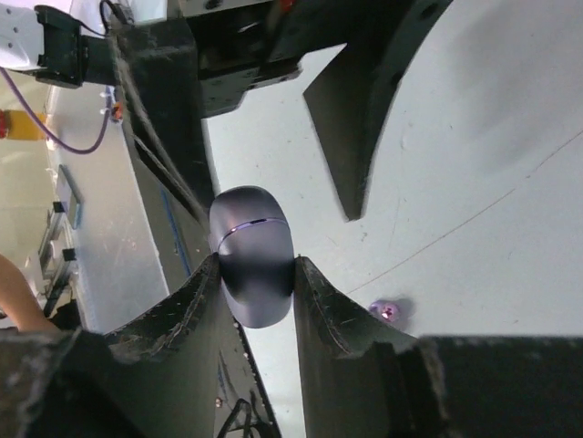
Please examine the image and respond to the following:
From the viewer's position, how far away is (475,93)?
232mm

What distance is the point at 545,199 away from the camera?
0.21 meters

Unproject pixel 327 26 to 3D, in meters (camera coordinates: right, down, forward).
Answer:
(0.014, -0.076, 0.156)

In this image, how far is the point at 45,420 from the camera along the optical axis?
1.13 inches

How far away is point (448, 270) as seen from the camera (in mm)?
249

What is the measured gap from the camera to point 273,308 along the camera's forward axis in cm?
14.3

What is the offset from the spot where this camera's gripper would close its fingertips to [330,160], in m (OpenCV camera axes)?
(0.034, -0.051, 0.078)

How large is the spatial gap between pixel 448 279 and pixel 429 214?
4.2 centimetres

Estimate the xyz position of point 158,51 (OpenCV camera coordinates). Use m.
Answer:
(-0.039, -0.049, 0.111)

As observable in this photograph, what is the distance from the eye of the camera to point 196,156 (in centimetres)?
15.3

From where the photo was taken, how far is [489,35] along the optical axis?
0.736 ft

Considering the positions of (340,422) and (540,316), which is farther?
(540,316)

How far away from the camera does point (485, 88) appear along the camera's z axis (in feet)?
0.75

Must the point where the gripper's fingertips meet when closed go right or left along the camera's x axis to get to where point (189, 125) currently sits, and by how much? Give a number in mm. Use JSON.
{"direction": "left", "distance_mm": 25}

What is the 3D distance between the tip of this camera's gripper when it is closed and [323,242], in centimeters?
17.5

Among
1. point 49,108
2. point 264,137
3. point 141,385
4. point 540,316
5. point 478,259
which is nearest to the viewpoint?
point 141,385

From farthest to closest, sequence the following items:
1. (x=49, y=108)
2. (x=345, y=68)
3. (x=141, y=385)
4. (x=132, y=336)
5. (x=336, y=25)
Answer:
(x=49, y=108) → (x=345, y=68) → (x=336, y=25) → (x=132, y=336) → (x=141, y=385)

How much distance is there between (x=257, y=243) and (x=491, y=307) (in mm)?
168

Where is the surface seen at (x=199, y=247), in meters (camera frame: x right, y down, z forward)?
(-0.108, 0.034, 0.452)

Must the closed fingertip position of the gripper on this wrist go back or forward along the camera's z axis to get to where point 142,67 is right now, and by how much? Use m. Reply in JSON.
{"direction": "back", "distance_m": 0.037}

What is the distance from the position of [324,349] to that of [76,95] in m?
0.86

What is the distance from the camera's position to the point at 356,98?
186 millimetres

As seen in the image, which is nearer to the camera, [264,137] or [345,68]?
[345,68]

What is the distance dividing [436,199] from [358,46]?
118mm

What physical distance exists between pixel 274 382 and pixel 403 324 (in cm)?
16.2

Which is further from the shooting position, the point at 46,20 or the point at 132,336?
the point at 46,20

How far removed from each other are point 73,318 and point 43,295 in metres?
0.12
